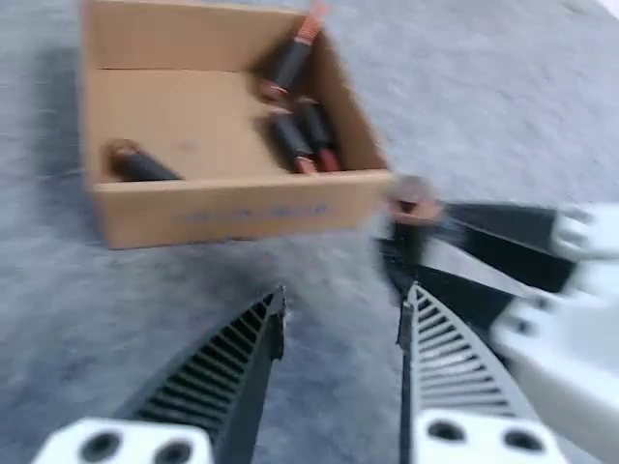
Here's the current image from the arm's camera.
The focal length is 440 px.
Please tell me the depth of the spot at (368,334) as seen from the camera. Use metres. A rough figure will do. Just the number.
0.25
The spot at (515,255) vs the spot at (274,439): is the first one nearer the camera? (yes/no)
Yes.
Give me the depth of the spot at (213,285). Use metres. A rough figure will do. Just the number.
0.24
